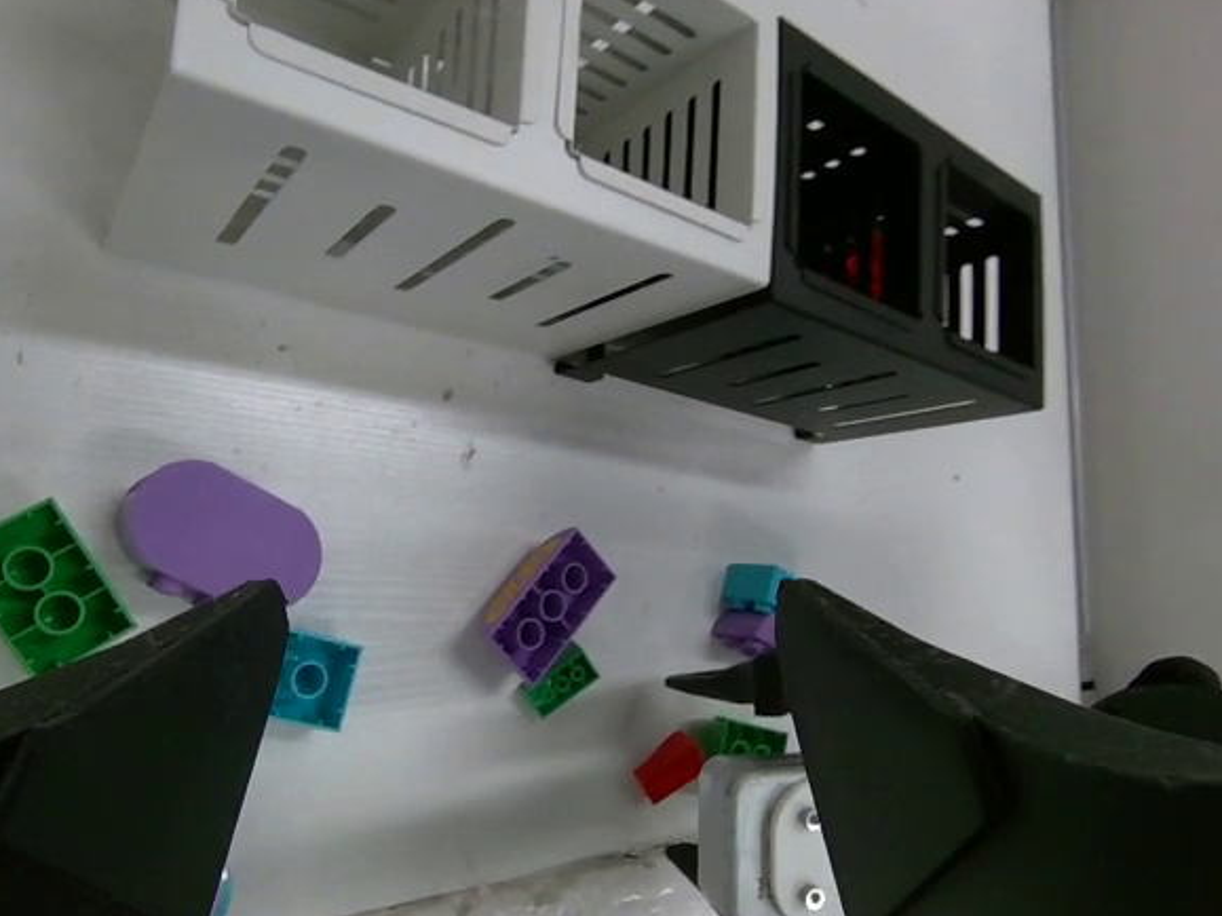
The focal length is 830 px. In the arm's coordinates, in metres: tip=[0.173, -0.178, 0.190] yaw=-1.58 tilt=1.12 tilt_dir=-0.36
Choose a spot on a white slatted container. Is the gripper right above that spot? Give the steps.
White slatted container: pixel (408, 157)
Going straight down, the gripper lands at: (252, 604)
Error right in the picture ≈ -0.001 m
Error up in the picture ≈ 0.110 m
Picture right, in the arm's axes = (cos(yaw), sin(yaw)) = (cos(-1.58), sin(-1.58)) = (-0.009, -1.000)
Picture up, in the arm's axes = (-sin(yaw), cos(yaw)) = (1.000, -0.009)
Move = error right × picture right + error up × picture up = -0.001 × (-0.009, -1.000) + 0.110 × (1.000, -0.009) = (0.110, 0.000) m
New position = tip + move = (0.173, -0.178) + (0.110, 0.000) = (0.283, -0.178) m
Length of the move = √(0.110² + 0.000²) = 0.110 m
Lined up (within 0.02 m)? 0.110 ≥ 0.02, so no
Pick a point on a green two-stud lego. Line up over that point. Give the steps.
Green two-stud lego: pixel (727, 737)
Going straight down, the gripper lands at: (252, 604)
Error right in the picture ≈ 0.226 m
Error up in the picture ≈ -0.067 m
Picture right, in the arm's axes = (cos(yaw), sin(yaw)) = (cos(-1.58), sin(-1.58)) = (-0.009, -1.000)
Picture up, in the arm's axes = (-sin(yaw), cos(yaw)) = (1.000, -0.009)
Move = error right × picture right + error up × picture up = 0.226 × (-0.009, -1.000) + (-0.067) × (1.000, -0.009) = (-0.069, -0.225) m
New position = tip + move = (0.173, -0.178) + (-0.069, -0.225) = (0.104, -0.403) m
Length of the move = √((-0.069)² + (-0.225)²) = 0.235 m
Lined up to begin with (within 0.02 m)? 0.235 ≥ 0.02, so no
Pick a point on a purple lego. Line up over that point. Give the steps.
Purple lego: pixel (554, 589)
Going straight down, the gripper lands at: (252, 604)
Error right in the picture ≈ 0.118 m
Error up in the picture ≈ 0.005 m
Picture right, in the arm's axes = (cos(yaw), sin(yaw)) = (cos(-1.58), sin(-1.58)) = (-0.009, -1.000)
Picture up, in the arm's axes = (-sin(yaw), cos(yaw)) = (1.000, -0.009)
Move = error right × picture right + error up × picture up = 0.118 × (-0.009, -1.000) + 0.005 × (1.000, -0.009) = (0.004, -0.118) m
New position = tip + move = (0.173, -0.178) + (0.004, -0.118) = (0.177, -0.296) m
Length of the move = √(0.004² + (-0.118)²) = 0.118 m
Lined up to begin with (within 0.02 m)? 0.118 ≥ 0.02, so no
